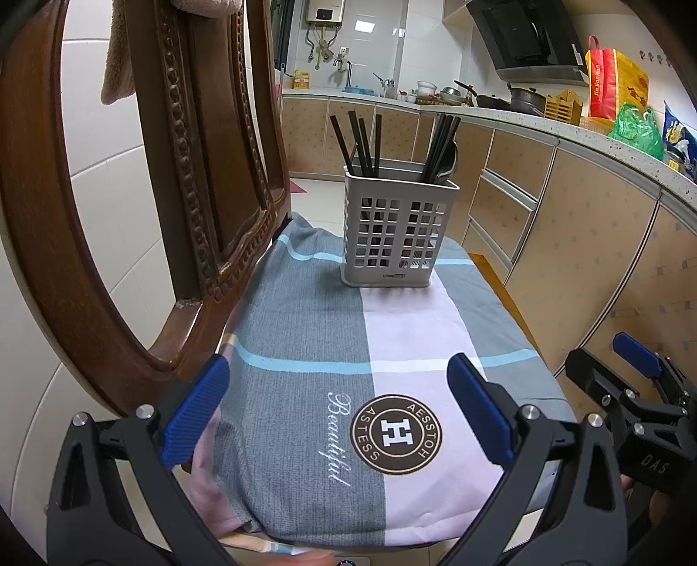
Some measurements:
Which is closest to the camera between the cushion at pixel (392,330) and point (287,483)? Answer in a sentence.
Out of the cushion at pixel (392,330) and point (287,483), closest to the camera is point (287,483).
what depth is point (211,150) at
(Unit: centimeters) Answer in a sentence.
The estimated depth of point (211,150) from the camera is 19.1 cm.
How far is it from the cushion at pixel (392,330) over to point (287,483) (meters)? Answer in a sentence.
Between the cushion at pixel (392,330) and point (287,483), the distance is 0.208 m.
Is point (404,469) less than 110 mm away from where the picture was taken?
No.
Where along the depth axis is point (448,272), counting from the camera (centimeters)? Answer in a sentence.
The depth of point (448,272) is 41.2 cm.
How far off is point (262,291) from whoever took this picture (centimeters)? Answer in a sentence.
Point (262,291) sits 34.3 cm from the camera.
